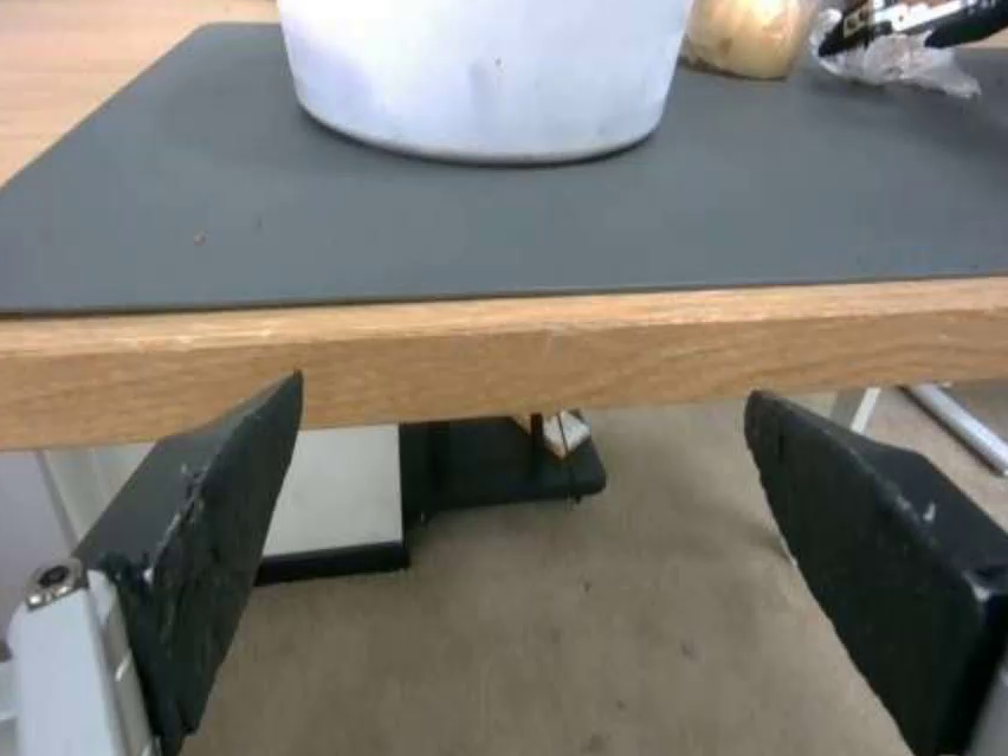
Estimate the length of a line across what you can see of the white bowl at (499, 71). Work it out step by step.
Real span ≈ 17.0 cm
Endpoints: (292, 71), (673, 71)
Span in the image = 673 − 292 = 381 px
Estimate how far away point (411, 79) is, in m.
0.224
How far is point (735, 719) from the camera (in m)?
0.934
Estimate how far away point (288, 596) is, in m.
1.080
